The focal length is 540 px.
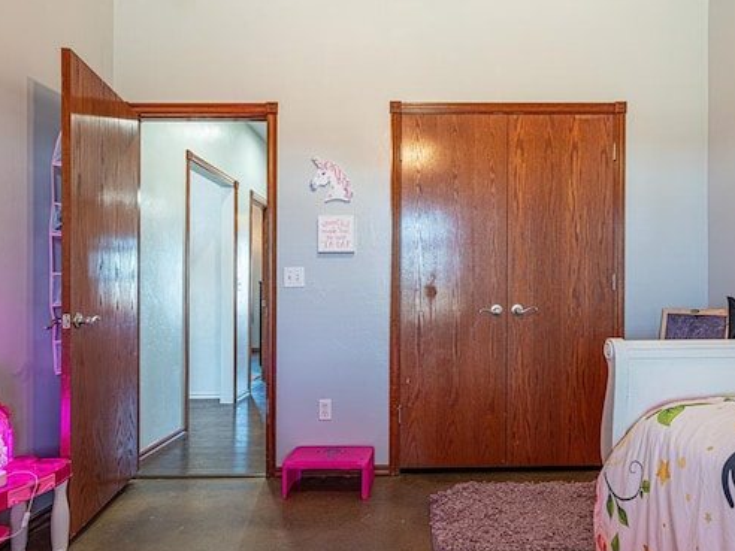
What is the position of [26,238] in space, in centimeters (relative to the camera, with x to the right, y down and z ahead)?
(-142, -15, 228)

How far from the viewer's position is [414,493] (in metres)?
2.62

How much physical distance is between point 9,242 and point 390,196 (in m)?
1.74

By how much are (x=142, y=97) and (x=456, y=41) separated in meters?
1.73

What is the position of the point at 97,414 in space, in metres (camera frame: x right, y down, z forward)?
(-1.19, 0.61, 2.39)

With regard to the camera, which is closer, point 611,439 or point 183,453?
point 611,439

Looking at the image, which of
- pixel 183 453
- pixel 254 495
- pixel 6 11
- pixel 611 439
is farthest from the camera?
pixel 183 453

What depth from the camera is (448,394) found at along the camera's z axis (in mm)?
2910

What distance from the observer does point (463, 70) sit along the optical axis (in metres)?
2.95

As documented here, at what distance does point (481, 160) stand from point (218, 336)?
2.90 metres

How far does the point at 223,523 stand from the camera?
2317 mm

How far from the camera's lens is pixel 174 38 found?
297 cm

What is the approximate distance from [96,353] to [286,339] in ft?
3.04

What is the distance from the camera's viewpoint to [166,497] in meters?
2.62

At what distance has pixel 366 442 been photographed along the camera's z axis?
2899 mm

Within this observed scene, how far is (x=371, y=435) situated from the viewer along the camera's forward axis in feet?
9.54

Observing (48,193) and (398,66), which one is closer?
(48,193)

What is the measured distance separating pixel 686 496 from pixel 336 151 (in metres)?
2.28

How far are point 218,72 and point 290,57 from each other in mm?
396

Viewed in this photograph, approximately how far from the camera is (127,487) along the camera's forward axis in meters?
2.74

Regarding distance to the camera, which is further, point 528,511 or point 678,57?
point 678,57

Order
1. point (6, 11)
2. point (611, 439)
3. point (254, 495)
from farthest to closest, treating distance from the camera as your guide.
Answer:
point (254, 495) → point (6, 11) → point (611, 439)

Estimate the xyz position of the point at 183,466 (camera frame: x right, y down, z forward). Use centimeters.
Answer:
(-105, 109, 306)
